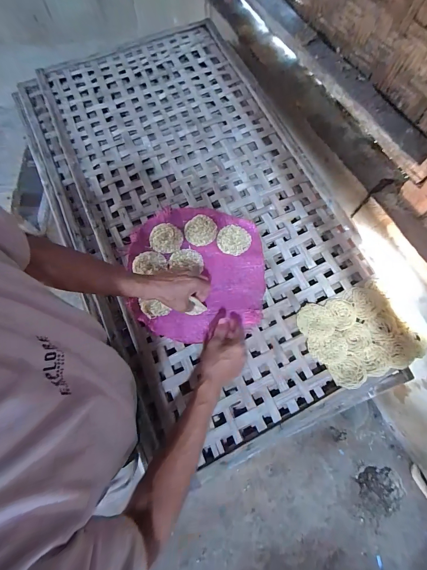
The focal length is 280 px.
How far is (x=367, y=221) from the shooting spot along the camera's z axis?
2.699 ft

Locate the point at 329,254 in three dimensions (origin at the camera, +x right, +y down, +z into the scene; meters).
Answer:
(0.284, -0.074, 0.689)

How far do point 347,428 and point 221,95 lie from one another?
1384 mm

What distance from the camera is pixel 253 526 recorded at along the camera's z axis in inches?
42.93

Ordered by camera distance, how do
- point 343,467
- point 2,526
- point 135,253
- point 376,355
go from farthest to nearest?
point 343,467 > point 135,253 > point 376,355 > point 2,526

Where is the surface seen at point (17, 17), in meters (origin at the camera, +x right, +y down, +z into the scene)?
(-0.999, -1.361, 1.438)

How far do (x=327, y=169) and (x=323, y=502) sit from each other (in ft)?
4.225

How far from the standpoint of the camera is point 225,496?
3.712ft

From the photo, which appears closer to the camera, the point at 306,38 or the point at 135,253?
the point at 135,253

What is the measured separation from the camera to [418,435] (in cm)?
109.8

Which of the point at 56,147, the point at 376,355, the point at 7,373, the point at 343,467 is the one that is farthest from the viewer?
the point at 343,467

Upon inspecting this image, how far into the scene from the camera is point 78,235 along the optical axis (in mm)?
698

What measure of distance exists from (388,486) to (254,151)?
1.426 meters

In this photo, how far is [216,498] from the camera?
44.49 inches

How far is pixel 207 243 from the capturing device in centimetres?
69.2

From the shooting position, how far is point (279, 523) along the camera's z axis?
114.6 cm

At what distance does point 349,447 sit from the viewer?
122.9 centimetres

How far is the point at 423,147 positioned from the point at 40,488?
0.942m

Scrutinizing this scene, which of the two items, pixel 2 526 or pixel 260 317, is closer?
pixel 2 526

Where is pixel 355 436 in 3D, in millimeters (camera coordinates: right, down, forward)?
(619, 660, 1235)

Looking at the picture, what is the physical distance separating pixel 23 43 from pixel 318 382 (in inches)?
85.05

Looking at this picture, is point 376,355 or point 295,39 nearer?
point 376,355

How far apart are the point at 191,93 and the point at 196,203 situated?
0.382m
